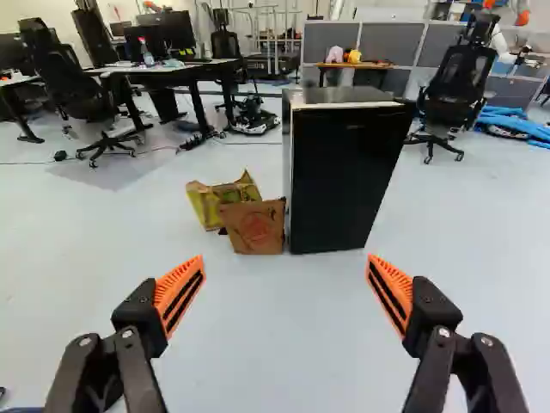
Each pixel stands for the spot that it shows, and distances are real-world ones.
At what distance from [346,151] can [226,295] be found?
0.870 metres

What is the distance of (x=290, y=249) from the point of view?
1185mm

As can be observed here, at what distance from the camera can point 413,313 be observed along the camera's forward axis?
115mm

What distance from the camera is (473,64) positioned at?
5.288 feet

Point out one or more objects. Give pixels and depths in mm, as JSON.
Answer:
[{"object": "squarish brown cardboard box", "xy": [256, 227], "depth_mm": 1156}, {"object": "black wheeled office chair", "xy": [82, 90], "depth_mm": 1787}]

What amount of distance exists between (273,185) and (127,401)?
5.685 ft

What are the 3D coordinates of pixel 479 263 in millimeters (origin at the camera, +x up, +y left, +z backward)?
(-279, -1121, -1152)

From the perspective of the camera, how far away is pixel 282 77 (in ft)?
18.744

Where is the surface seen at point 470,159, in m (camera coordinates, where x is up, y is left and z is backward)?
(0.585, -1.983, -2.146)

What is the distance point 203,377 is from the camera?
770mm

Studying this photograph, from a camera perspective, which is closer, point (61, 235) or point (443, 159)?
point (61, 235)

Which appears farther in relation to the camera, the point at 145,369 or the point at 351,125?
the point at 351,125

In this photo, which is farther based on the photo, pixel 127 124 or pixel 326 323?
pixel 127 124

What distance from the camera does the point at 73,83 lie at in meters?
1.731

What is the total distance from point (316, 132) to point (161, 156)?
2109 mm

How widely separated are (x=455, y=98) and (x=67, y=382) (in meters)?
2.685

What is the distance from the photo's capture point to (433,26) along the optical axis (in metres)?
2.575

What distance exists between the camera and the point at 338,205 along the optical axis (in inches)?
39.31
